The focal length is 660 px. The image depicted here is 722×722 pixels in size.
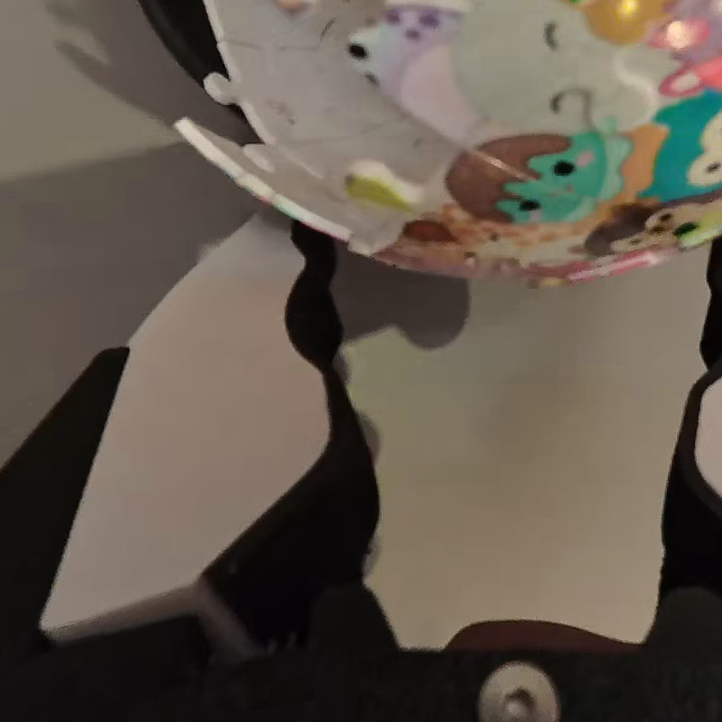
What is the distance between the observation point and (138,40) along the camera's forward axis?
0.452ft

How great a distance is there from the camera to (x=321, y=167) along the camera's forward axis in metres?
0.071

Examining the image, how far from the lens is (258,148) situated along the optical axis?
78 millimetres

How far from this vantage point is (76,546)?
2.98 inches

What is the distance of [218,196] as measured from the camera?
152 mm

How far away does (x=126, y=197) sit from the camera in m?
0.147

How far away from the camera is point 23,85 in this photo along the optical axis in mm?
135

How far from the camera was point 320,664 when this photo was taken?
5.8 centimetres

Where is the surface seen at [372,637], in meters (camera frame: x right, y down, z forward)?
(0.002, 0.022, 0.062)

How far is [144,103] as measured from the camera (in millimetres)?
142
